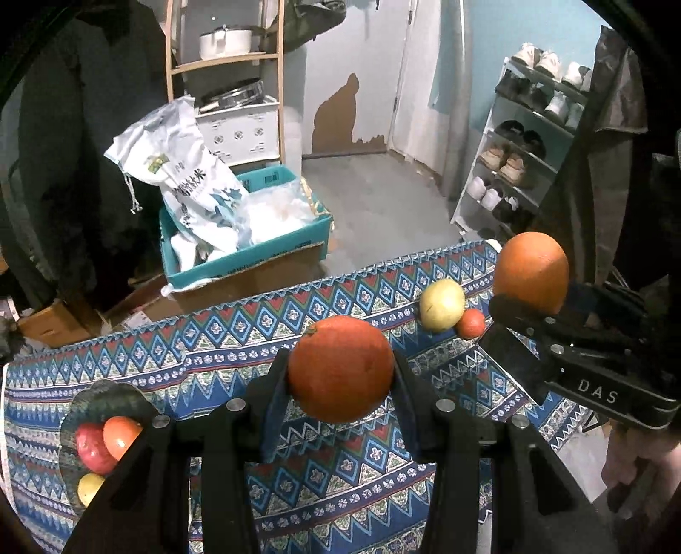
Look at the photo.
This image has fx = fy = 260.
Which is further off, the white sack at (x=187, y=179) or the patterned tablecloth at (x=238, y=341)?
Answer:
The white sack
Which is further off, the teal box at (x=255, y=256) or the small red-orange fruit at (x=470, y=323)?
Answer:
The teal box
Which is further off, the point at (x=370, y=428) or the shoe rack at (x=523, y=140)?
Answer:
The shoe rack at (x=523, y=140)
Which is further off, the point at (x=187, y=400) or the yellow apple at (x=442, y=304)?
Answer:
The yellow apple at (x=442, y=304)
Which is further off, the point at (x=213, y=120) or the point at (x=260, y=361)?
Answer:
The point at (x=213, y=120)
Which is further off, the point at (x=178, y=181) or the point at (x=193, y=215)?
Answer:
The point at (x=193, y=215)
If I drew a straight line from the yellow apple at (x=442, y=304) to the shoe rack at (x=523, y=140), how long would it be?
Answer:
91.8 centimeters
